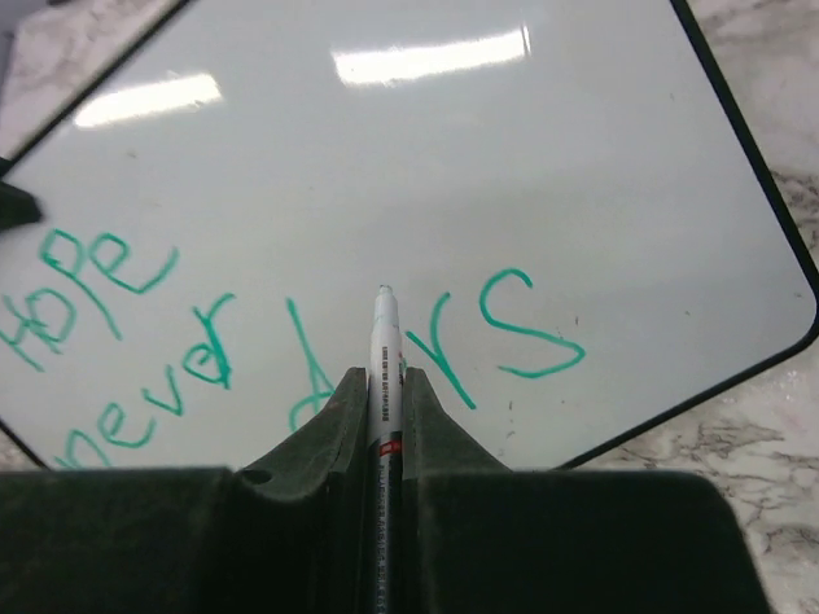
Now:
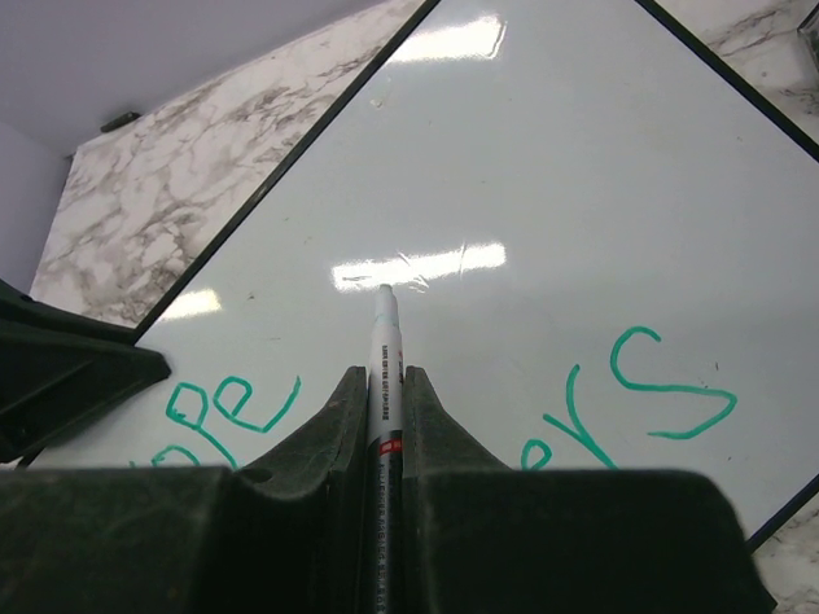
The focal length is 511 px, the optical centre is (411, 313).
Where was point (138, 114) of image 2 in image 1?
out of view
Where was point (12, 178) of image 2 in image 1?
out of view
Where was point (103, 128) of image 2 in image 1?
[50, 1]
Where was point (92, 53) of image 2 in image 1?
out of view
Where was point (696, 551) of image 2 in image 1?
on the gripper
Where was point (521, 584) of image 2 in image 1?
on the gripper
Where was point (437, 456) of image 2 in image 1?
on the gripper
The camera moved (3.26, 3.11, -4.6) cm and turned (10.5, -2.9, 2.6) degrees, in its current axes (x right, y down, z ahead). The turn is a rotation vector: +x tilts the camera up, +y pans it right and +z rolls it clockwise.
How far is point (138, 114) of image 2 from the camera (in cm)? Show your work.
In image 1: out of view, so can't triangulate
Depth ~ 75.0 cm
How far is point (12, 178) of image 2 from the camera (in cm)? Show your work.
In image 1: out of view, so can't triangulate
Depth ~ 76.9 cm
